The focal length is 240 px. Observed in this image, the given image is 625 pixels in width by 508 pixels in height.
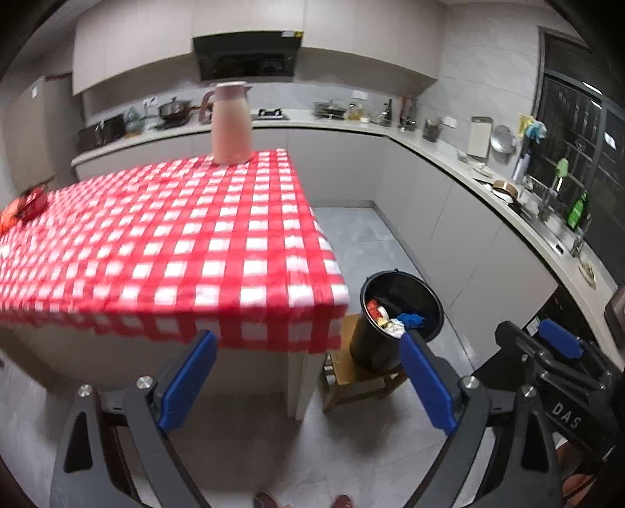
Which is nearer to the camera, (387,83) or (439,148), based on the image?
(439,148)

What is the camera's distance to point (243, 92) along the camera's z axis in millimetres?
532

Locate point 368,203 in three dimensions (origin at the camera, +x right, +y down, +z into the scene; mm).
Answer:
(650, -632, 2298)

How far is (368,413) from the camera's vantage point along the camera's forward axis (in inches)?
36.80

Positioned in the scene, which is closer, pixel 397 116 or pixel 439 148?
pixel 439 148

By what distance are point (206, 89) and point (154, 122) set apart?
2.127 ft

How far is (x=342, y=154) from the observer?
1895 mm

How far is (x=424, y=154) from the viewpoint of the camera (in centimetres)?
137.5

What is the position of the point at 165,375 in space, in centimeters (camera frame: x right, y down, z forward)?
(-5.4, 4.3, 7.5)

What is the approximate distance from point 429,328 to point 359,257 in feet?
3.944

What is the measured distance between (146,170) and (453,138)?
2.285 m

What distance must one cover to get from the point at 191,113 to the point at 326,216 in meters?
1.721

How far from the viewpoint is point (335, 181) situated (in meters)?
2.080

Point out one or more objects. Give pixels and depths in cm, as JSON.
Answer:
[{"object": "black bin", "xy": [402, 313], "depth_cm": 70.8}, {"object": "low wooden stool", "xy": [352, 375], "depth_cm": 66.7}, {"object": "table", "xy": [176, 242], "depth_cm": 37.5}, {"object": "pink jug", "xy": [231, 125], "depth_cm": 57.0}]

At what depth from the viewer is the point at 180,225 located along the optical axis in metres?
0.416

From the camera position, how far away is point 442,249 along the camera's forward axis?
1.366 m

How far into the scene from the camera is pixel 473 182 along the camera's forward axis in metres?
1.013

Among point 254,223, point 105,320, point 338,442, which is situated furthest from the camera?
point 338,442
